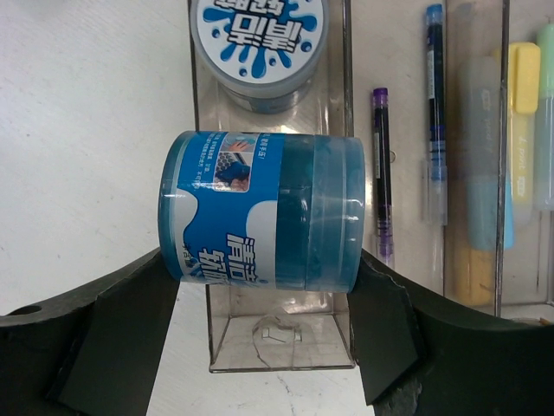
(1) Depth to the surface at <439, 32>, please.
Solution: Approx. 215 mm
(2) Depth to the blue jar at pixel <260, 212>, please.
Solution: Approx. 112 mm
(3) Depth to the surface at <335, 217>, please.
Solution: Approx. 111 mm
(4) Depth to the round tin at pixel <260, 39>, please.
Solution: Approx. 155 mm
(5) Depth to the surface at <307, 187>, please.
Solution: Approx. 112 mm
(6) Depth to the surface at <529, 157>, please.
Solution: Approx. 217 mm
